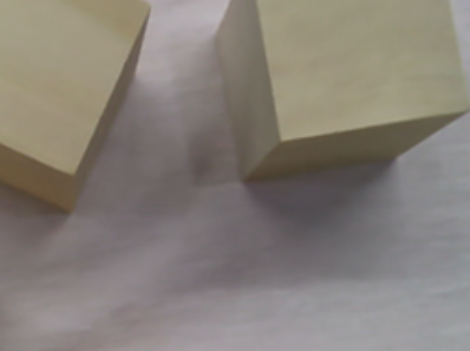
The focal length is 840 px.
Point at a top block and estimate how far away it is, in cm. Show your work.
Position in the image: (344, 77)
Edge pixels: (223, 73), (455, 39)
Size in pixels = sqrt((455 - 223)^2 + (73 - 39)^2) = 234 px
True size: about 7.8 cm
Depth = focal length * true size / size in pixels = 840 * 7.8 / 234 = 28.0 cm
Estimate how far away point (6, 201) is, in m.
0.304
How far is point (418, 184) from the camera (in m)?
0.314
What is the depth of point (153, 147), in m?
0.309
